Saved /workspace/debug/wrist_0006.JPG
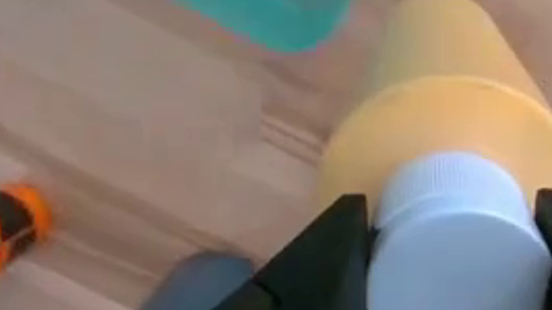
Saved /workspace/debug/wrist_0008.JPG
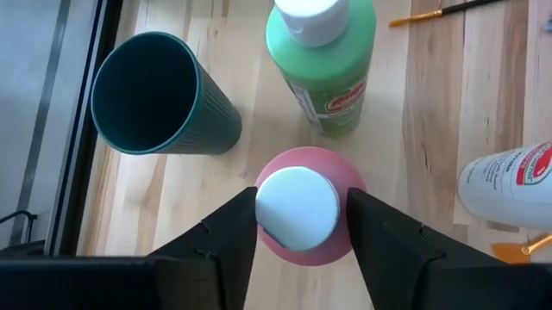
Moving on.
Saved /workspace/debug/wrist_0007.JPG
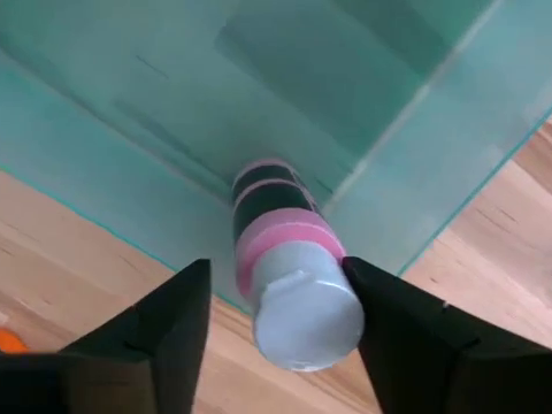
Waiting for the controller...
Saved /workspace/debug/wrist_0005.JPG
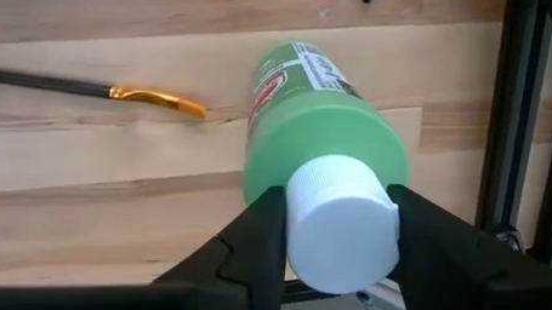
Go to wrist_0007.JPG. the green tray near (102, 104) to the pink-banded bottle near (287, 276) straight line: 12.6 centimeters.
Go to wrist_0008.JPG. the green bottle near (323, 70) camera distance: 12.2 centimeters.
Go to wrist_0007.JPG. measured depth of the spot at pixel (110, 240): 18.1 centimeters.
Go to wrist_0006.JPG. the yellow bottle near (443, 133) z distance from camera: 10.7 centimeters.
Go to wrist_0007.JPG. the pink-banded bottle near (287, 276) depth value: 8.3 centimeters.
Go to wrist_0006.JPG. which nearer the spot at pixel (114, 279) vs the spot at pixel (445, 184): The spot at pixel (445, 184).
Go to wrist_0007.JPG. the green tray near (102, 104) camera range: 15.9 centimeters.
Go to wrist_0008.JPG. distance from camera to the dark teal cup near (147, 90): 22.0 centimeters.
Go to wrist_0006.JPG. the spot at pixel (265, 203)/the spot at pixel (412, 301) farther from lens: The spot at pixel (265, 203).
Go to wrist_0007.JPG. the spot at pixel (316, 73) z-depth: 16.4 centimeters.
